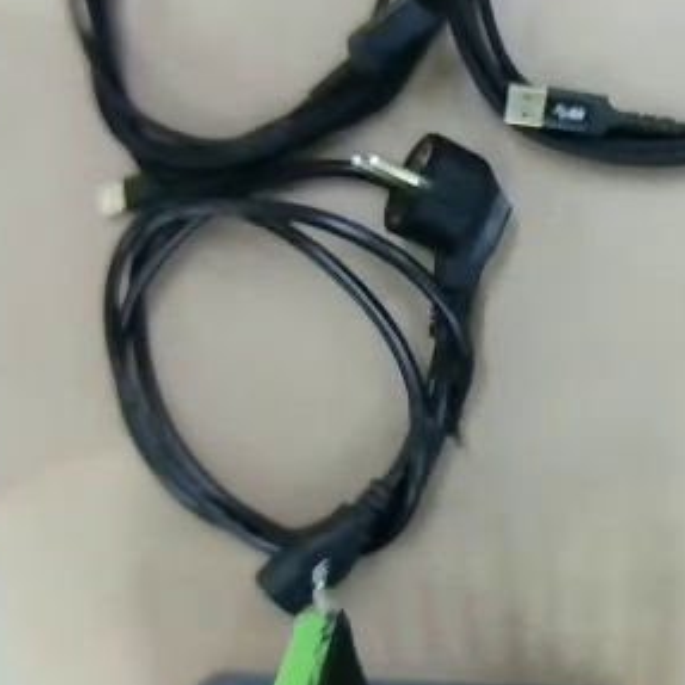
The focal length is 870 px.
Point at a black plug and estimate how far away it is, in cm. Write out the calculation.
Position in the image: (452, 213)
Endpoints: (395, 188), (500, 241)
Size in the image = √((500 - 395)² + (241 - 188)²) = 118 px
True size ≈ 3.9 cm
Distance = focal length × true size / size in the image = 870 × 3.9 / 118 = 28.8 cm
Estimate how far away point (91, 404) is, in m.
0.36
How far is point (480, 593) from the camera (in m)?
0.34
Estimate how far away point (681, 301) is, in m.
0.30
